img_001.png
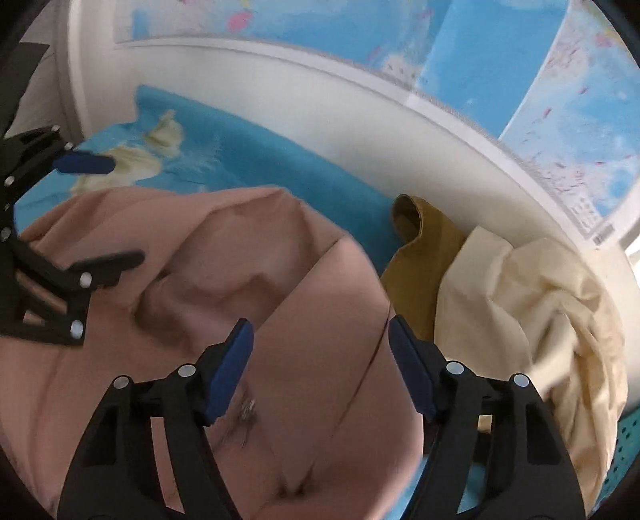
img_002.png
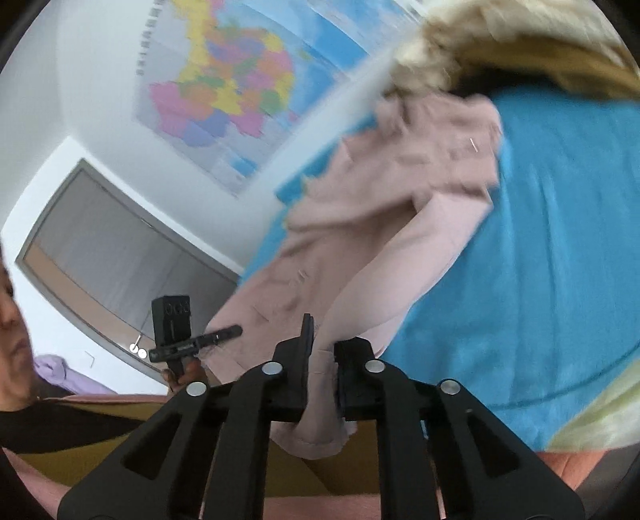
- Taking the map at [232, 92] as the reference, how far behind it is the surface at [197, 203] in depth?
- About 58.2 cm.
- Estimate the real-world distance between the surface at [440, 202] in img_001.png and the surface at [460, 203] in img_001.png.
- About 2.1 cm.
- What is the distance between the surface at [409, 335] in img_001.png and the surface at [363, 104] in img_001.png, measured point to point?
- About 20.9 cm.
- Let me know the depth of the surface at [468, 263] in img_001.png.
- About 15.5 cm.
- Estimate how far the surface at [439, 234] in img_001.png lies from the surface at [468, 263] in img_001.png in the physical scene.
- About 4.7 cm.
